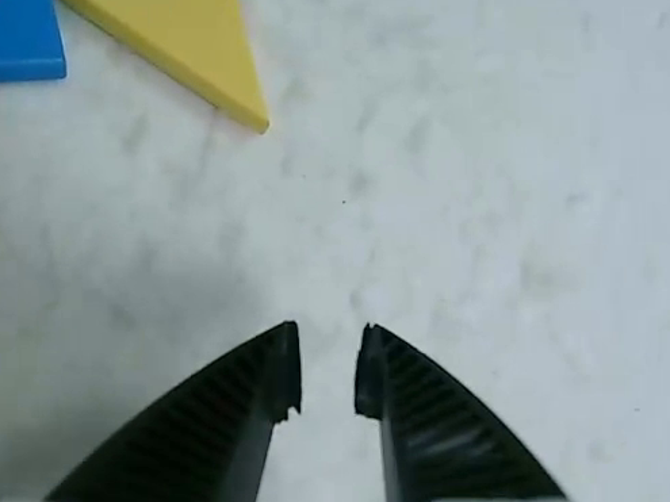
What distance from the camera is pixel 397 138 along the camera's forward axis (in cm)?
19.0

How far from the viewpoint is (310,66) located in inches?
7.35

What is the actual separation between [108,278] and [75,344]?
17mm

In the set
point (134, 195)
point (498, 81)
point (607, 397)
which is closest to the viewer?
point (134, 195)

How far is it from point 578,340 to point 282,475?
0.333ft

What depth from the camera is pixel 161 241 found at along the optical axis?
0.513 ft

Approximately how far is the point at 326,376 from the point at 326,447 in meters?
0.018

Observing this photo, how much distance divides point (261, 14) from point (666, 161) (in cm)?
15.6

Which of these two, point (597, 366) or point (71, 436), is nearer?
point (71, 436)

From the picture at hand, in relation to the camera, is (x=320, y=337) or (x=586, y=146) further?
(x=586, y=146)

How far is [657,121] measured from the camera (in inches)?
9.12

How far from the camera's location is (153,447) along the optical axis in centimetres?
9.2

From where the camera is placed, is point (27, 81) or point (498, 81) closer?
point (27, 81)

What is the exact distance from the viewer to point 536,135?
21.0 centimetres

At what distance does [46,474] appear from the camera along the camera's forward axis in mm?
134

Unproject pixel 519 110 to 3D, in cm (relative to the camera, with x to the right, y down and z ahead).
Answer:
(6.3, -4.9, 21.0)

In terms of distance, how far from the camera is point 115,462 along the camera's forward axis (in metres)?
0.088

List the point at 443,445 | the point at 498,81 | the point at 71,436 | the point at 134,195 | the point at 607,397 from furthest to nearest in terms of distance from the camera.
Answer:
the point at 498,81, the point at 607,397, the point at 134,195, the point at 71,436, the point at 443,445

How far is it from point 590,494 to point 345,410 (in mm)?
78

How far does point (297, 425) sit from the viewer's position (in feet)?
0.509

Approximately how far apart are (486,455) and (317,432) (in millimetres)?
72

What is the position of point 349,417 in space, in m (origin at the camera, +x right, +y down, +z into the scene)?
(0.004, 0.044, 0.160)

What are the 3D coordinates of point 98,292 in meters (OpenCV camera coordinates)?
(-0.057, 0.010, 0.148)
